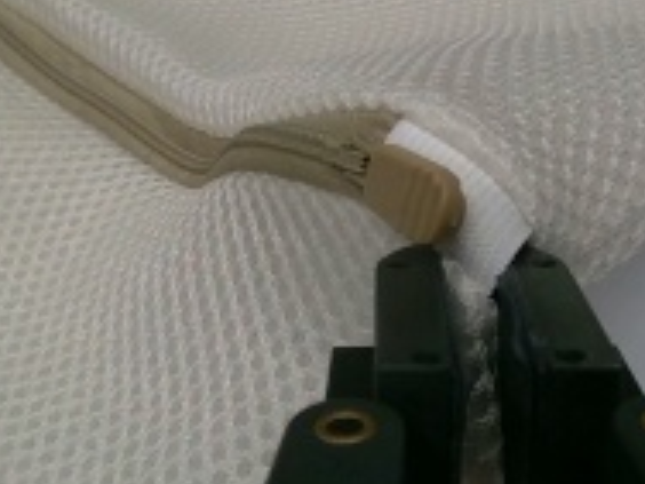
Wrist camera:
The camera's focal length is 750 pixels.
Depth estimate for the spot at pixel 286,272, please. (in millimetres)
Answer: The spot at pixel 286,272 sits about 124 millimetres away.
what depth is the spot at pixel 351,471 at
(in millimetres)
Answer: 61 millimetres from the camera.
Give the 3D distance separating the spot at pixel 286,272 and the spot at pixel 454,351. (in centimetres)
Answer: Around 5 centimetres, point to point.
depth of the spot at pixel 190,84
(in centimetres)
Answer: Roughly 18 centimetres.
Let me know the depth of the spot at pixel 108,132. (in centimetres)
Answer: 18 centimetres or so.
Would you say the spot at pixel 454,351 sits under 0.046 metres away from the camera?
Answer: Nope
